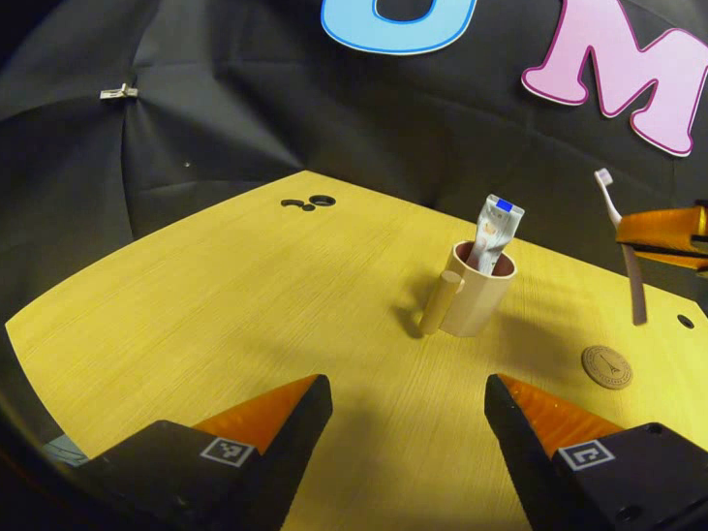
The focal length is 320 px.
Tell me which of the round brown coaster @ (606,366) and the point at (631,437) is more distant from the lens.
round brown coaster @ (606,366)

In this picture, how far from the camera is the point at (564,80)? [inches] Just the number.
12.5

depth check: the wooden desk @ (230,306) beyond the point at (287,219)?
No

By what amount is the point at (609,220) deeper than the point at (459,15)? [inches] Just the number.
4.5

